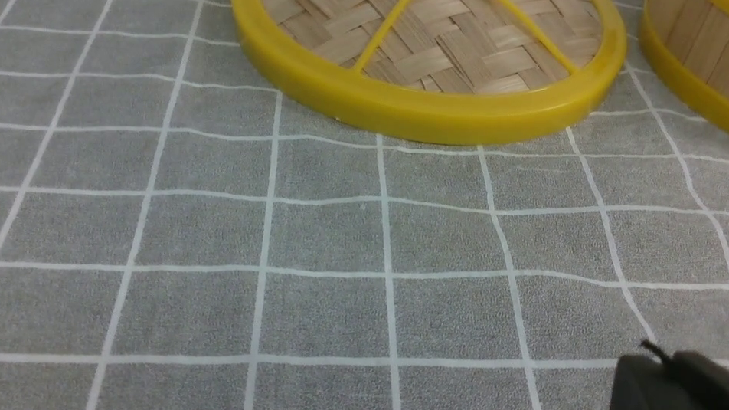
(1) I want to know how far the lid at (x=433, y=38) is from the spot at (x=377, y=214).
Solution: 4.1in
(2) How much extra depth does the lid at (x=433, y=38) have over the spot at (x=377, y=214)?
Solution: 2.2in
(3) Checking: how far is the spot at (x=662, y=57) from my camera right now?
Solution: 14.9in
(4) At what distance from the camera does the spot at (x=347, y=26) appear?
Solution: 13.4in
